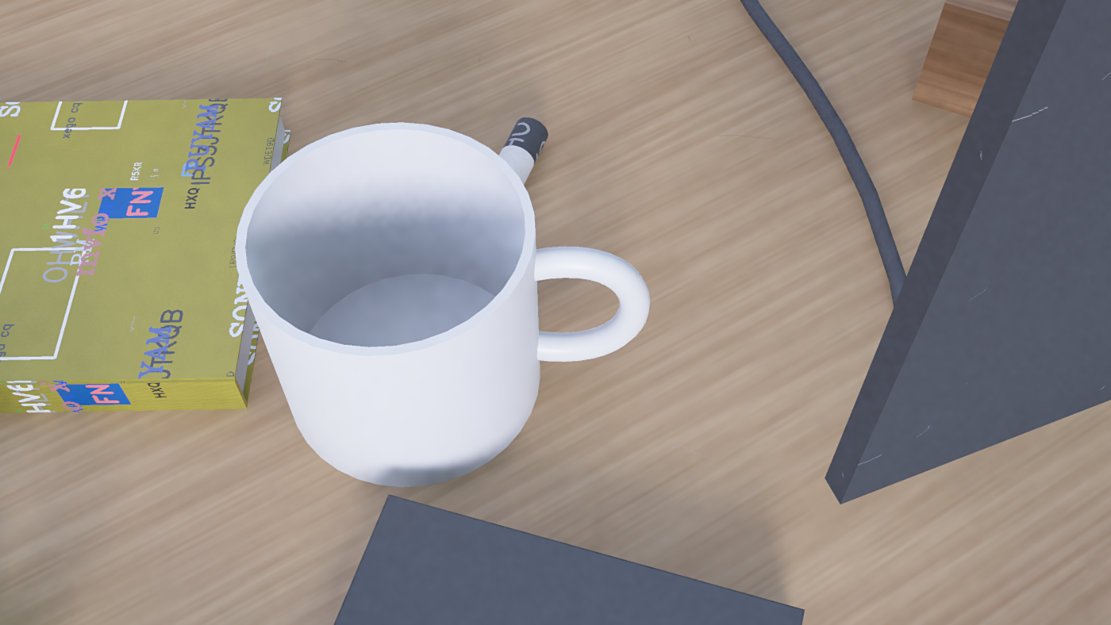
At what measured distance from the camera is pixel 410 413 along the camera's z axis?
0.350 m

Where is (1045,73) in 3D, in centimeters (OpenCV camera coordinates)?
(7.3, -3.6, 17.2)

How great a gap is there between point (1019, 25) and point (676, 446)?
245 mm

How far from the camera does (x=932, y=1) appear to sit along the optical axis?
52.9 cm

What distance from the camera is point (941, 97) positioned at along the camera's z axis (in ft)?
1.591

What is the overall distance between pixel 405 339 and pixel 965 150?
0.260 meters

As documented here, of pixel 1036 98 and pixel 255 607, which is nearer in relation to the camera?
pixel 1036 98

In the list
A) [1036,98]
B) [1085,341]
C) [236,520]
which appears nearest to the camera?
[1036,98]

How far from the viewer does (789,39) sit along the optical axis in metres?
0.515

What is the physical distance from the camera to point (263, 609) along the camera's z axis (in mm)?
365

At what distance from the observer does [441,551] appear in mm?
352

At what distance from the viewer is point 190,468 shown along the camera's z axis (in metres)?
0.394

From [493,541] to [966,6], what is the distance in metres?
0.278

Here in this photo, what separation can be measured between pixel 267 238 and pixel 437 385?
78 mm

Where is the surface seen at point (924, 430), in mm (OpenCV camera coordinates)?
(87, 28, 271)

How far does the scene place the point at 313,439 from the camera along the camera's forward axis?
15.21 inches

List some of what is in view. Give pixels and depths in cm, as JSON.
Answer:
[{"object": "mug", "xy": [408, 275], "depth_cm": 43.6}]

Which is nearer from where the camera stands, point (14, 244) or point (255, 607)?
point (255, 607)
